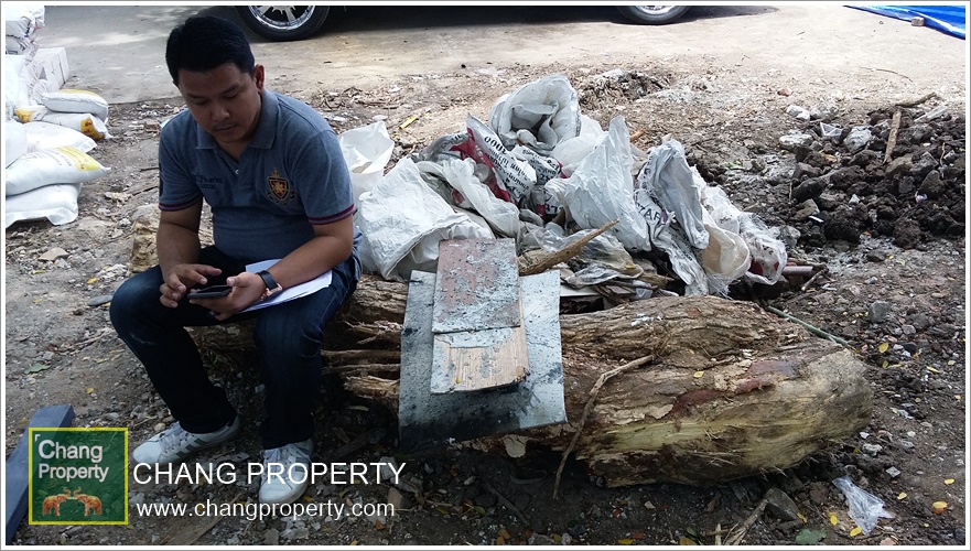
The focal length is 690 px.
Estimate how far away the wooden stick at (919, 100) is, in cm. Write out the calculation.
Edges: (896, 107), (937, 94)
Real size ≈ 29.6 cm
Size in the image = sqrt((937 - 896)^2 + (107 - 94)^2) = 43 px
Depth = focal length * real size / size in the image = 690 * 29.6 / 43 = 475.0 cm
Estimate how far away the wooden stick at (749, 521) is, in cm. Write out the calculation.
Edges: (768, 499), (724, 545)
Real size ≈ 19.7 cm
Size in the image = sqrt((768 - 724)^2 + (545 - 499)^2) = 64 px
Depth = focal length * real size / size in the image = 690 * 19.7 / 64 = 212.4 cm
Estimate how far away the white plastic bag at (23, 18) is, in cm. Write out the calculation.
Edges: (4, 15), (44, 15)
Real size ≈ 31.0 cm
Size in the image = 44 - 4 = 40 px
Depth = focal length * real size / size in the image = 690 * 31.0 / 40 = 534.8 cm
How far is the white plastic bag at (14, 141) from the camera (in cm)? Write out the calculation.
Edges: (8, 121), (9, 166)
Real size ≈ 26.2 cm
Size in the image = sqrt((9 - 8)^2 + (166 - 121)^2) = 45 px
Depth = focal length * real size / size in the image = 690 * 26.2 / 45 = 401.7 cm
